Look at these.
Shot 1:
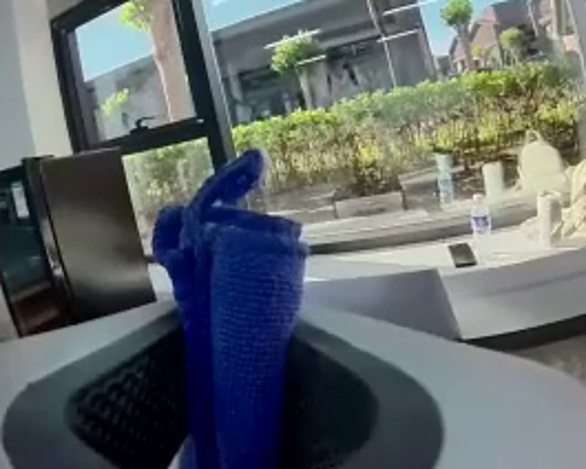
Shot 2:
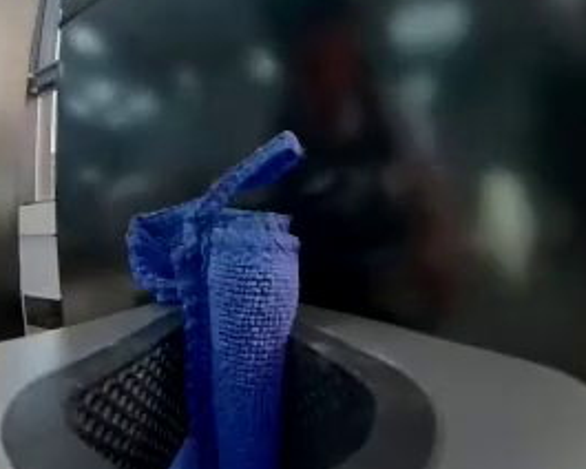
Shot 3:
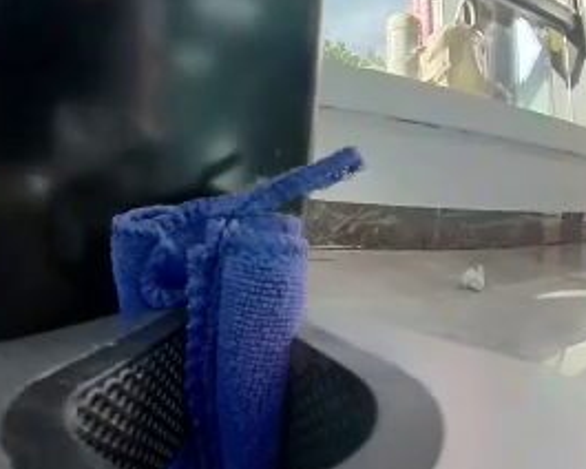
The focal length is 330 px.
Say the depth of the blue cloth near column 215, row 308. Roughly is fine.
Around 0.1 metres

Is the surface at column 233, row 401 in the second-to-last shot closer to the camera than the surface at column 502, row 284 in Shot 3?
Yes

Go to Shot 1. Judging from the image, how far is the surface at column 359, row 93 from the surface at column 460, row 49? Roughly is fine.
Around 0.5 metres

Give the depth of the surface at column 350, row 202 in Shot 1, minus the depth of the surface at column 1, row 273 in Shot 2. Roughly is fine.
0.9 metres

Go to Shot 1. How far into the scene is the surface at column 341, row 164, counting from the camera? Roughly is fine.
Around 1.5 metres

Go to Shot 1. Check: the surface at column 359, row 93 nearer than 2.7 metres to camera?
Yes

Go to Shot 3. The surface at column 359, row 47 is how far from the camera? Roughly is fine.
Around 1.1 metres

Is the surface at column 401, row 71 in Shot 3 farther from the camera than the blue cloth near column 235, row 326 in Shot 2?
Yes

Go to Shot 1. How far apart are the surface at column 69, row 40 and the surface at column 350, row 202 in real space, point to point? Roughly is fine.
Around 1.8 metres

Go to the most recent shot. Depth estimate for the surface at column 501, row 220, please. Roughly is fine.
Around 0.9 metres

